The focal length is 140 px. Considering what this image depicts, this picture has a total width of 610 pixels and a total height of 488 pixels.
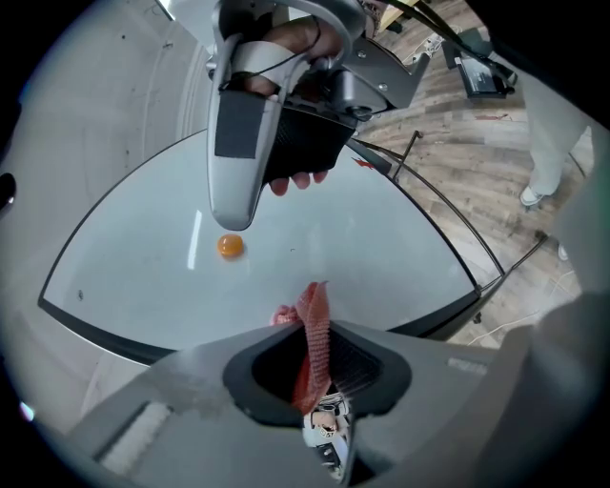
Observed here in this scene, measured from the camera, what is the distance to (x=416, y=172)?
90.1 cm

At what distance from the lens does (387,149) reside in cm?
122.9

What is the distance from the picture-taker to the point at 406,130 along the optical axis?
0.96 m

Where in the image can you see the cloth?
[312,328]

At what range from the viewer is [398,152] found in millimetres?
1091

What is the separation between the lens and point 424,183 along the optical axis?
866mm

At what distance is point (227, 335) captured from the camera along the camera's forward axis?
0.400ft

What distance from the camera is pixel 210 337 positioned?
11.4 centimetres

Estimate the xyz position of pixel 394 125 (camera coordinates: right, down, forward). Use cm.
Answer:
(88.1, -125.4, 108.5)

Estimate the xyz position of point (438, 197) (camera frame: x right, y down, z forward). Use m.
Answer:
(0.930, -0.354, 0.789)

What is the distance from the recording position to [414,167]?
960mm
